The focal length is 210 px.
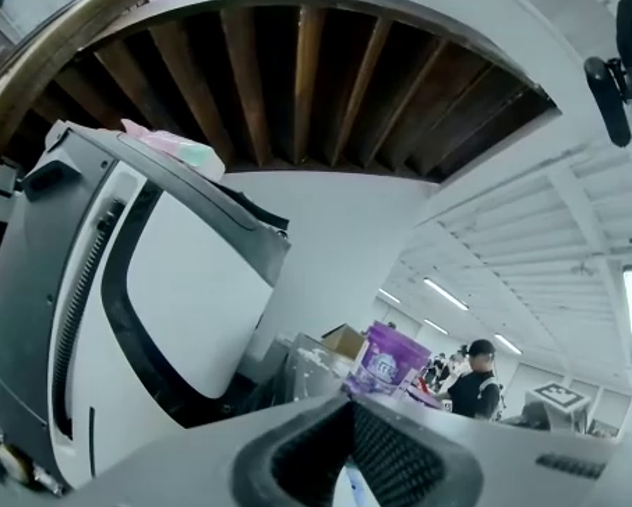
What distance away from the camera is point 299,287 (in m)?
1.623

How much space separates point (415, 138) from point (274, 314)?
1.650m

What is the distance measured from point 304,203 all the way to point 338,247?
0.443m

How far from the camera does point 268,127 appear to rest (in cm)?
137.6

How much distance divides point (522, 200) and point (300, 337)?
2.165 meters

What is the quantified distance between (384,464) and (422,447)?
0.092 ft

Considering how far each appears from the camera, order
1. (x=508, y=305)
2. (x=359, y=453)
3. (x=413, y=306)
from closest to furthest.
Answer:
(x=359, y=453) → (x=508, y=305) → (x=413, y=306)

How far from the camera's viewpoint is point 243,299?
15.89 inches

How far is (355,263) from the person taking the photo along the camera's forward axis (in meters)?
1.699

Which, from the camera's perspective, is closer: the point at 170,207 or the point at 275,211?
the point at 170,207

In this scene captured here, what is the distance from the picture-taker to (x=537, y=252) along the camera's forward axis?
160.5cm

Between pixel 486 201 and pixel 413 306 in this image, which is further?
pixel 413 306

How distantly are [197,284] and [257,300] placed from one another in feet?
0.443

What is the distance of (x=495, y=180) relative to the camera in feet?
4.081

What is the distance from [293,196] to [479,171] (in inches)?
56.78

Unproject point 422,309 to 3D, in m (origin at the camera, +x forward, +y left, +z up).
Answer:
(4.935, -2.781, -1.420)

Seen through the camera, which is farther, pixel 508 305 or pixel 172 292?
pixel 508 305

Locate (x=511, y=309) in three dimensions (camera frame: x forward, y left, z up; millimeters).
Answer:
(2755, -3525, -887)

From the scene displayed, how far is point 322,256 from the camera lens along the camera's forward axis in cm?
166.7

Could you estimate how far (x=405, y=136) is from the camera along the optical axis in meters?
1.357

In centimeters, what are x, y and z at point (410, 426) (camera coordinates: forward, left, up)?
(5.8, -3.5, -6.5)

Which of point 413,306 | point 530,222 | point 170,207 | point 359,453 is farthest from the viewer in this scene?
point 413,306

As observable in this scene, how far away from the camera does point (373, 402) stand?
8.2 centimetres
